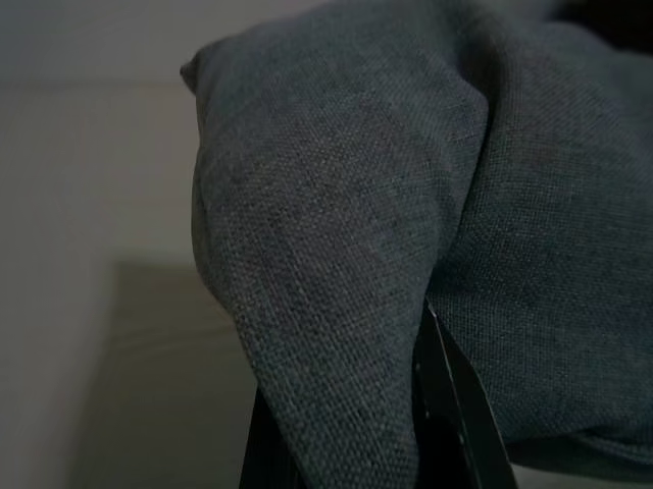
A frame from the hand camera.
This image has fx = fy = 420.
Query: How far off is the spot at pixel (283,260) from whoever took this picture? No need to be exact. Reply in plain English.
Result: The spot at pixel (283,260) sits about 63 mm away.
Query: Which one is closer up, the spot at pixel (500,255) or the pillow at pixel (337,255)? Reply in plain English.
Result: The pillow at pixel (337,255) sits closer.
Query: What distance separates the spot at pixel (460,59) from the camera? No need to be exact. Reply in plain English.
Result: About 108 mm from the camera.
Query: quick q: the spot at pixel (20,471) farther from cam than the spot at pixel (233,121)? Yes or no?
Result: yes
Query: Figure out the depth difference between the spot at pixel (531,47) and the closer spot at pixel (230,246)
No need to be exact. Reply in plain English.
Result: Approximately 36 mm.
Query: What's the as-the-crow-flies distance from the pillow at pixel (337,255) to the spot at pixel (20,471)? No need to be exact. Reply in plain English.
Result: Estimated: 371 mm.
